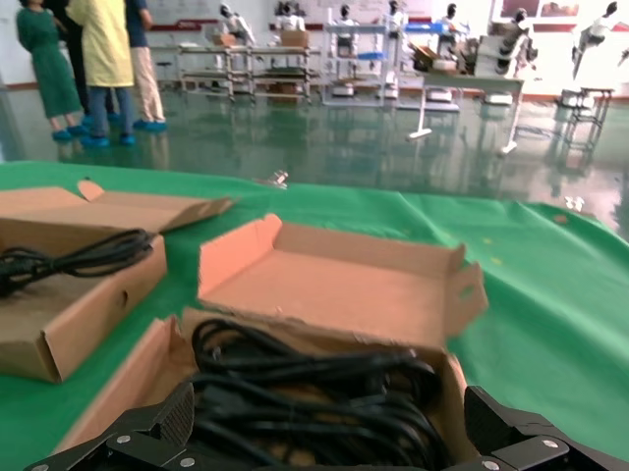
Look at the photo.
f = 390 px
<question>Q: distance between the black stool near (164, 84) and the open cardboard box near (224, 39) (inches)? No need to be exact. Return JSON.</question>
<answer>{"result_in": 52}</answer>
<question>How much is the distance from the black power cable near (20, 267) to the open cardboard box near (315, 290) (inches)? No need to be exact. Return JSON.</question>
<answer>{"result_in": 12}</answer>
